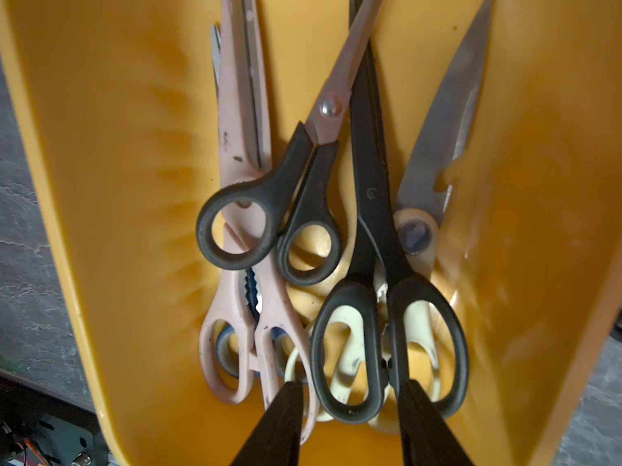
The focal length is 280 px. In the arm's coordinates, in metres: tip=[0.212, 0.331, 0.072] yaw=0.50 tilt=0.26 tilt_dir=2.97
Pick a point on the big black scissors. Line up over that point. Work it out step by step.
Big black scissors: pixel (372, 239)
Going straight down, the gripper lands at: (360, 349)
Gap right in the picture ≈ 0.002 m
Gap up in the picture ≈ 0.043 m
Picture right, in the arm's axes = (cos(yaw), sin(yaw)) = (cos(0.50), sin(0.50)) = (0.878, 0.479)
Picture up, in the arm's axes = (-sin(yaw), cos(yaw)) = (-0.479, 0.878)
Move = gap right × picture right + gap up × picture up = 0.002 × (0.878, 0.479) + 0.043 × (-0.479, 0.878) = (-0.019, 0.039) m
New position = tip + move = (0.212, 0.331) + (-0.019, 0.039) = (0.193, 0.370) m
Length of the move = √((-0.019)² + 0.039²) = 0.043 m
Already lined up (within 0.02 m)? 0.043 ≥ 0.02, so no
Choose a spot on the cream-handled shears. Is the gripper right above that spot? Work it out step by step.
Cream-handled shears: pixel (435, 140)
Going straight down, the gripper lands at: (360, 349)
Gap right in the picture ≈ 0.025 m
Gap up in the picture ≈ 0.081 m
Picture right, in the arm's axes = (cos(yaw), sin(yaw)) = (cos(0.50), sin(0.50)) = (0.878, 0.479)
Picture up, in the arm's axes = (-sin(yaw), cos(yaw)) = (-0.479, 0.878)
Move = gap right × picture right + gap up × picture up = 0.025 × (0.878, 0.479) + 0.081 × (-0.479, 0.878) = (-0.017, 0.083) m
New position = tip + move = (0.212, 0.331) + (-0.017, 0.083) = (0.195, 0.414) m
Length of the move = √((-0.017)² + 0.083²) = 0.085 m
Lined up (within 0.02 m)? 0.085 ≥ 0.02, so no
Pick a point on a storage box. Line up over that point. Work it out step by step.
Storage box: pixel (106, 211)
Going straight down, the gripper lands at: (360, 349)
Gap right in the picture ≈ -0.092 m
Gap up in the picture ≈ 0.056 m
Picture right, in the arm's axes = (cos(yaw), sin(yaw)) = (cos(0.50), sin(0.50)) = (0.878, 0.479)
Picture up, in the arm's axes = (-sin(yaw), cos(yaw)) = (-0.479, 0.878)
Move = gap right × picture right + gap up × picture up = -0.092 × (0.878, 0.479) + 0.056 × (-0.479, 0.878) = (-0.108, 0.005) m
New position = tip + move = (0.212, 0.331) + (-0.108, 0.005) = (0.104, 0.336) m
Length of the move = √((-0.108)² + 0.005²) = 0.108 m
Already lined up (within 0.02 m)? 0.108 ≥ 0.02, so no
